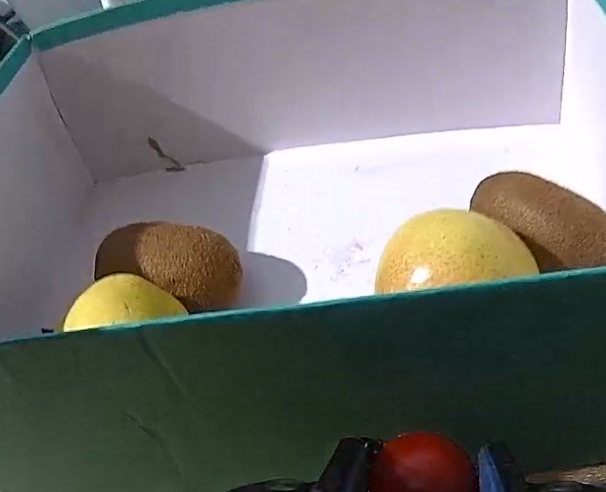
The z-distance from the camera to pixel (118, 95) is 0.355 m.
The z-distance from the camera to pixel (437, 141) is 0.355 m.
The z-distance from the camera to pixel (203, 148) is 0.379 m.
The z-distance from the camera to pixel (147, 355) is 0.167 m.
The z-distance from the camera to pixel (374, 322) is 0.154 m.
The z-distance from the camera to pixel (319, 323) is 0.155 m.
